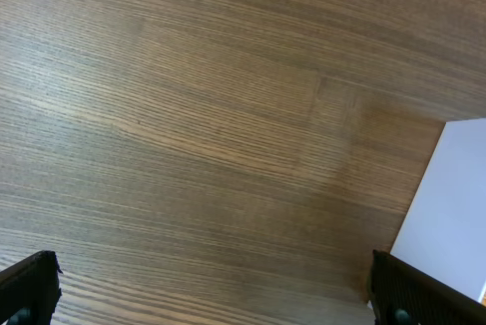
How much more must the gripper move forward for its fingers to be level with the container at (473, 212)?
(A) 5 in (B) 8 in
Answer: (A)
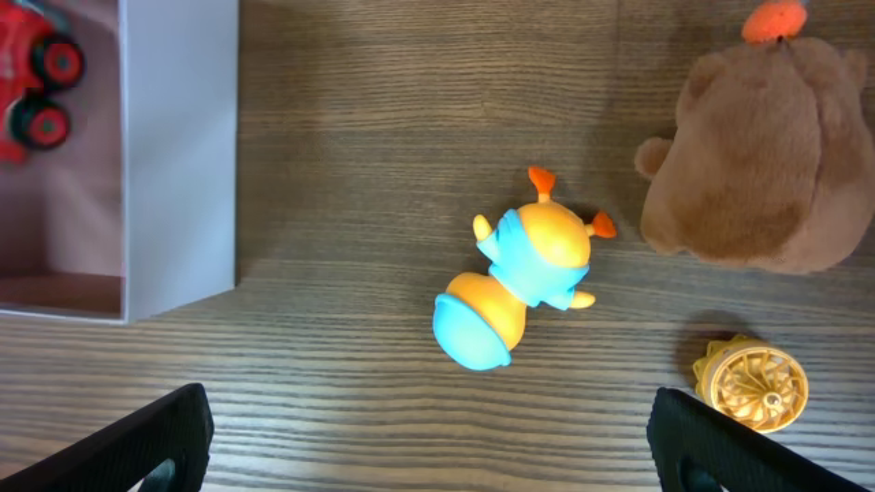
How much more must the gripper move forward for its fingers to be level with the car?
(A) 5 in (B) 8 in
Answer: (B)
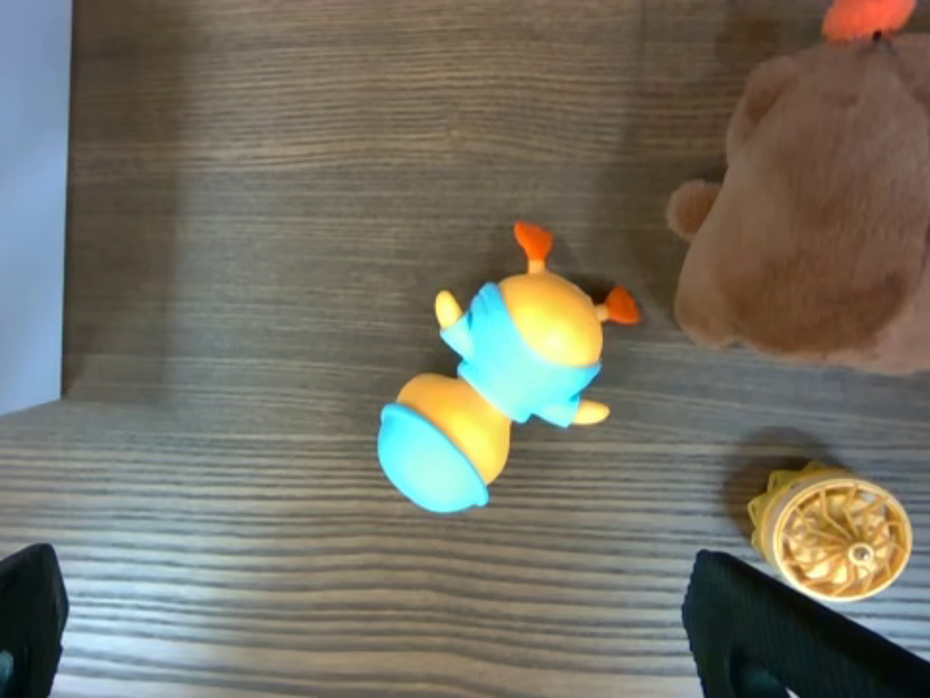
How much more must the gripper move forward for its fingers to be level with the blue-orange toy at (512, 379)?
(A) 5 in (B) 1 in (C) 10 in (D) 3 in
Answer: (A)
